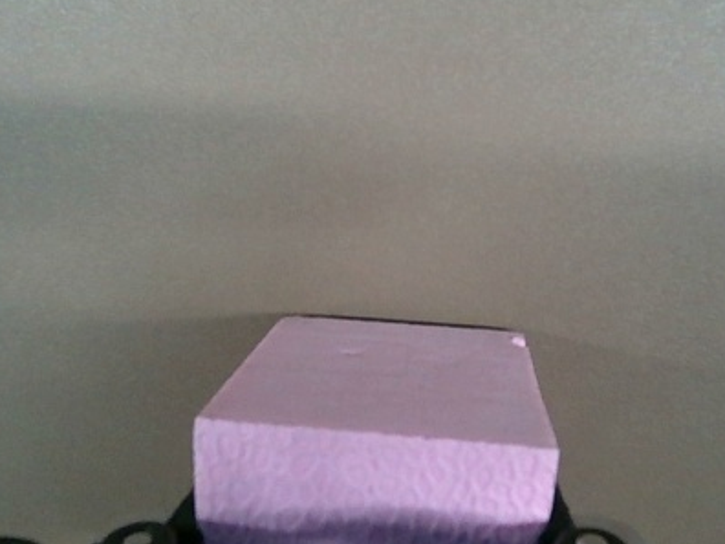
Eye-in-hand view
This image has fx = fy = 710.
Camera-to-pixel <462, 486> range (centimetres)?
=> 11.4
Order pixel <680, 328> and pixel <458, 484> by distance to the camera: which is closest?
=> pixel <458, 484>
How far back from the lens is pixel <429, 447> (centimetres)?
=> 11.3
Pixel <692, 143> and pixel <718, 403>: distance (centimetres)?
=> 6.8
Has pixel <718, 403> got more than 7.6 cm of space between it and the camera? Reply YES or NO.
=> YES
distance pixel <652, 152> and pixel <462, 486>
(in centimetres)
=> 9.3
